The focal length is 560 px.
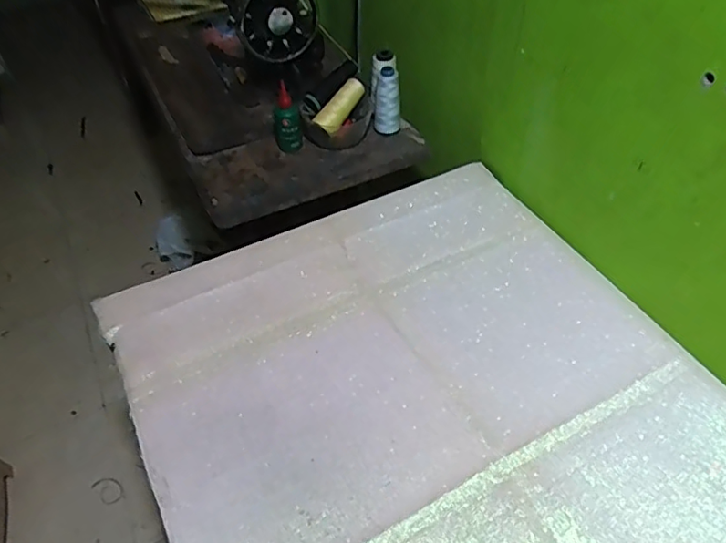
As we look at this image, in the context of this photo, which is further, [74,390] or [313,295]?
[74,390]

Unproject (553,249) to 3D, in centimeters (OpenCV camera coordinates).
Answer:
(26.9, -3.2, 78.5)

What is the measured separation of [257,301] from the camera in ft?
2.384

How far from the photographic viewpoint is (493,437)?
599 mm

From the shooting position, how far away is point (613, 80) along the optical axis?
640 millimetres

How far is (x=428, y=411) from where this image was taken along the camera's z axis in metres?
0.621

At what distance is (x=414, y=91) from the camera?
1.056 m

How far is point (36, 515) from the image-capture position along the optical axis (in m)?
1.311

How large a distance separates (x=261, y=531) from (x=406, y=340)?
271 millimetres

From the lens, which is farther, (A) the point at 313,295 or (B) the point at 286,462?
(A) the point at 313,295

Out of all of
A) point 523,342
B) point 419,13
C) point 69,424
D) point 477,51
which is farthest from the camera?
point 69,424

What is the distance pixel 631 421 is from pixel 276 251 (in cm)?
49.1

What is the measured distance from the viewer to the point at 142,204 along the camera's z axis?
7.210 ft

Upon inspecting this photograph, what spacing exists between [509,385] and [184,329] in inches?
16.00

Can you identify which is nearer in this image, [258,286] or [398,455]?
[398,455]

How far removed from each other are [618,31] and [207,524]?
67.3 cm

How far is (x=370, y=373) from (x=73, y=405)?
1192 mm

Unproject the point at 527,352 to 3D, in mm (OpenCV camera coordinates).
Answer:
(199, 97, 670)

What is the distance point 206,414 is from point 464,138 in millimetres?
617

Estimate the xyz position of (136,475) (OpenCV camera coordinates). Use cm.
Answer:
(-54.5, 49.0, 133.6)

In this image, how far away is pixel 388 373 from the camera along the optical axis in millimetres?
655

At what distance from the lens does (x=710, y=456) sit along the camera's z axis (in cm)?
57.8

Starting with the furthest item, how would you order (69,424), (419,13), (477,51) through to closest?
1. (69,424)
2. (419,13)
3. (477,51)
